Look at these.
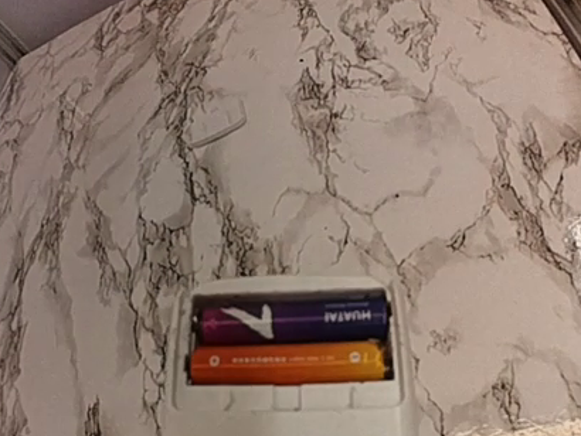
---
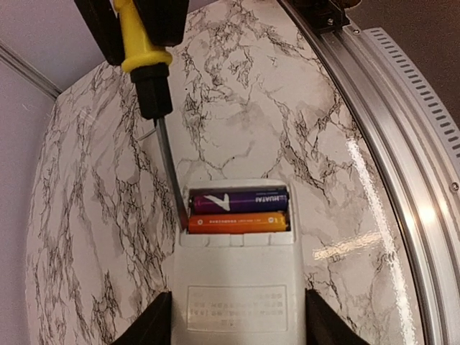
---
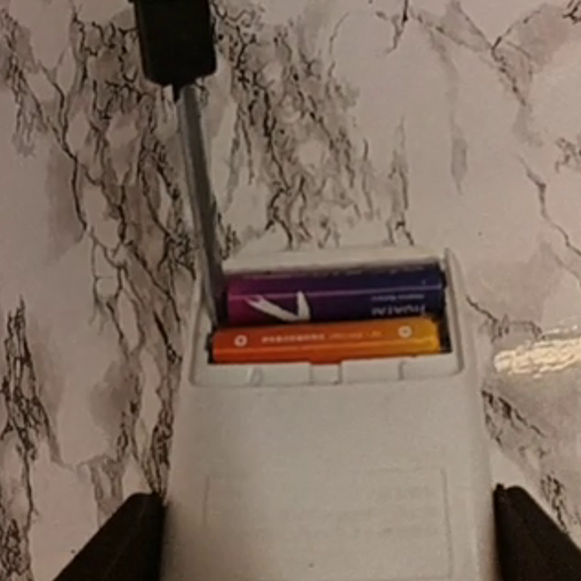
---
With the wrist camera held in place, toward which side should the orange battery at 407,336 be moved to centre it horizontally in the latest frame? left
